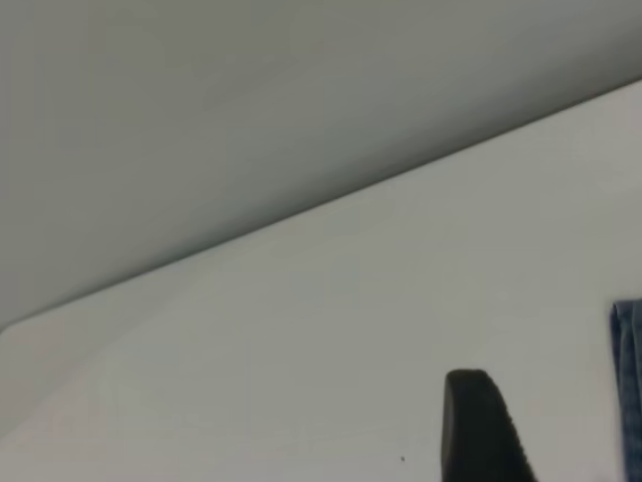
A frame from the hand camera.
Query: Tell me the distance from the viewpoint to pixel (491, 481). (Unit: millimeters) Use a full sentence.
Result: Relative to the camera, pixel (491, 481) sits at a depth of 88 mm.
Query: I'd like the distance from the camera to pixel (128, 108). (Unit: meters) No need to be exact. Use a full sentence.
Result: The z-distance from the camera to pixel (128, 108) is 0.49 m.
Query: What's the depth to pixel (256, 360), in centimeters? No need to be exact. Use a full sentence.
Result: Pixel (256, 360) lies at roughly 59 cm from the camera.
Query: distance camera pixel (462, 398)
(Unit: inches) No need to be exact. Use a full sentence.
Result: Along the camera's viewing axis, pixel (462, 398) is 4 in out.
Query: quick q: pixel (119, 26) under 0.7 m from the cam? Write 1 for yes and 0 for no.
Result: 1
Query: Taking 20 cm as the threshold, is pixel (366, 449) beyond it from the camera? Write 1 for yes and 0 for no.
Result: 1
